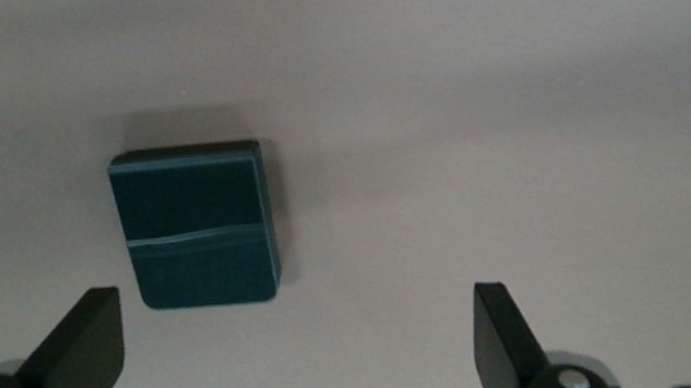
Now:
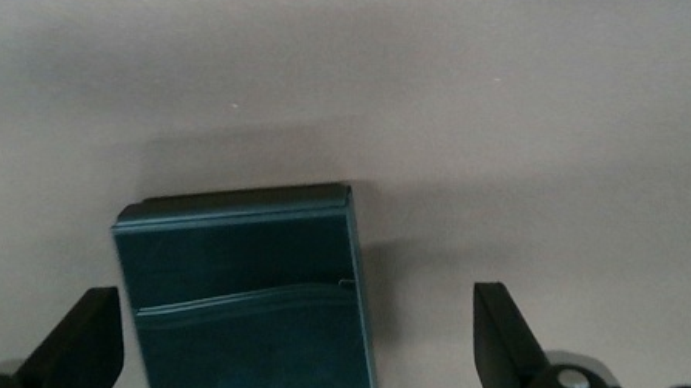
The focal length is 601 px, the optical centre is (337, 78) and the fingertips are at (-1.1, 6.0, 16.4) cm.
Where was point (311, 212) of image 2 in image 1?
[232, 158]
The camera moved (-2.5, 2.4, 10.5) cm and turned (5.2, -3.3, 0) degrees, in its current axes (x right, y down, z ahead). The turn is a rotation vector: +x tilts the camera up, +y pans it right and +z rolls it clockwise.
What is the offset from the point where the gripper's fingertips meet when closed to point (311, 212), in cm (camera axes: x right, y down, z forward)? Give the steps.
Same point in image 1: (232, 158)
Lens distortion: small
Without the rotation = (232, 158) rotated by (-5.2, 3.3, 0) degrees = (266, 213)
Parallax in x = 266 - 311 = -45 px
Pixels from centre = 266 - 337 = -71 px
Depth = (focal length * move right - pixels from centre * move ahead) / parallax = (601 * (-2.5) - (-71) * 10.5) / (-45) = (-1502.5 - (-745.5)) / (-45) = -757 / (-45) = 16.8 cm
Right of the camera = (x - centre x) * depth / focal length = (311 - 337) * 16.8 / 601 = -0.7 cm
Down from the camera = (y - centre y) * depth / focal length = (212 - 78) * 16.8 / 601 = 3.7 cm
From the fingertips = (right, down, depth) - fingertips = (-0.7, 3.7, 16.8) - (-1.1, 6.0, 16.4) = (0.4, -2.3, 0.4) cm
Is that point where the fingertips would close? no
